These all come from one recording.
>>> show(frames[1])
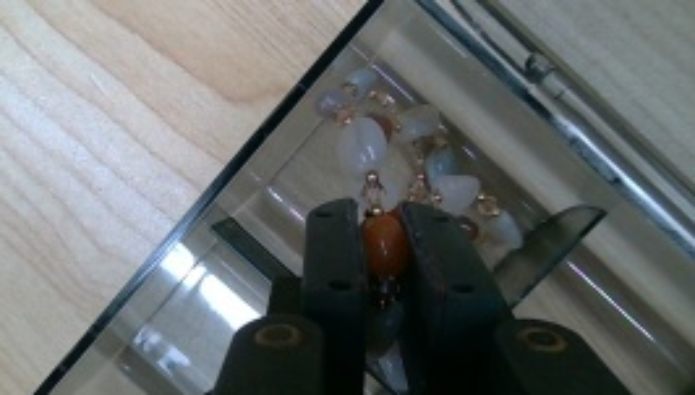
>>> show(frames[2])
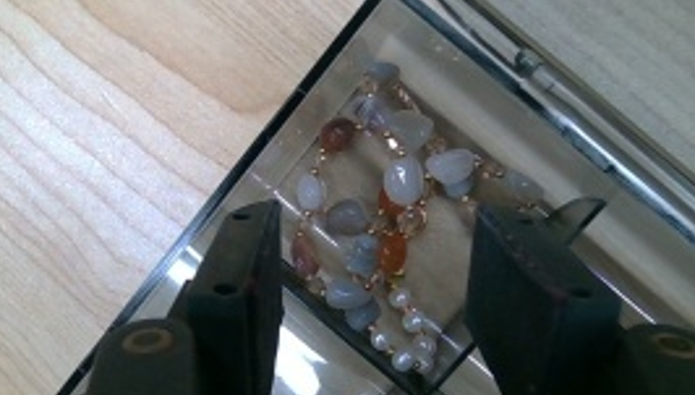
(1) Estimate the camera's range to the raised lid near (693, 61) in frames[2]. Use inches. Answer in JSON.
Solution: {"answer_in": 5.6}
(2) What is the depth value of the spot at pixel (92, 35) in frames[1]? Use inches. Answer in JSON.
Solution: {"answer_in": 5.8}
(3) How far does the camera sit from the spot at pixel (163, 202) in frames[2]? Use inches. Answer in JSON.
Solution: {"answer_in": 6.1}
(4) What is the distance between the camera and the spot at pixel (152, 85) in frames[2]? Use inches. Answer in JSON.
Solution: {"answer_in": 6.0}
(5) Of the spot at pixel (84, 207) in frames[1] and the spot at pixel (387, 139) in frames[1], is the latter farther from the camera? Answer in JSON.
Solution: {"answer": false}
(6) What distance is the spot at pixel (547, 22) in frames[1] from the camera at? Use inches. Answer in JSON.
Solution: {"answer_in": 5.5}
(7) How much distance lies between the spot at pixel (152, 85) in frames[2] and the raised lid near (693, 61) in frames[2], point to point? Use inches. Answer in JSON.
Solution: {"answer_in": 5.4}
